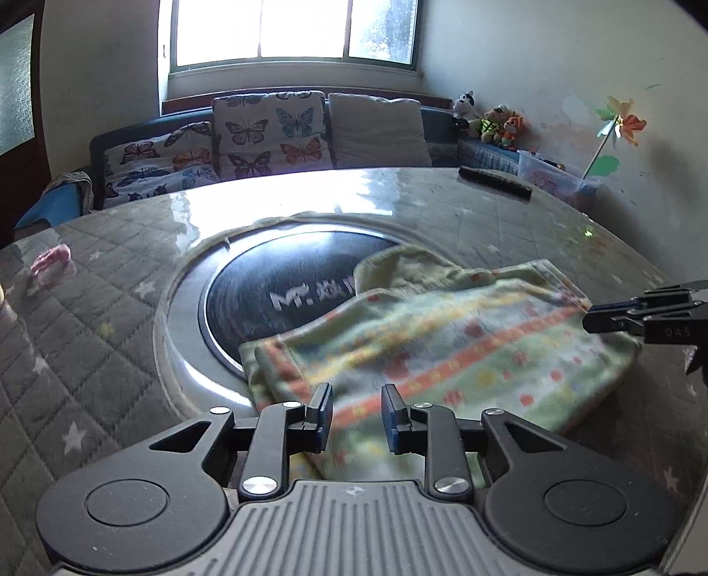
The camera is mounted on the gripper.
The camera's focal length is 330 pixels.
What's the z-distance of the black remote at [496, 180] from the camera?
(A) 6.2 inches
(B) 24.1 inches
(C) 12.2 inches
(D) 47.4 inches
(B)
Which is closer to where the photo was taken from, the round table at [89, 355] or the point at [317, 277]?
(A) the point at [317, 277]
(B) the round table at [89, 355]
(B)
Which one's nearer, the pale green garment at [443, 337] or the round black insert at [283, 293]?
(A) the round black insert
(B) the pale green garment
(B)
